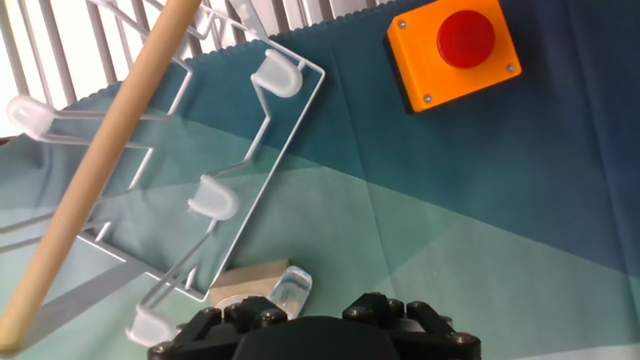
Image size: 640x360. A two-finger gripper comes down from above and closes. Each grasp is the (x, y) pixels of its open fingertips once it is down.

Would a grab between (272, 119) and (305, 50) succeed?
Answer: Yes

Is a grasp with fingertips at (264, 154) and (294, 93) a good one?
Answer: No

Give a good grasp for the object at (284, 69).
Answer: [[248, 106], [315, 65]]

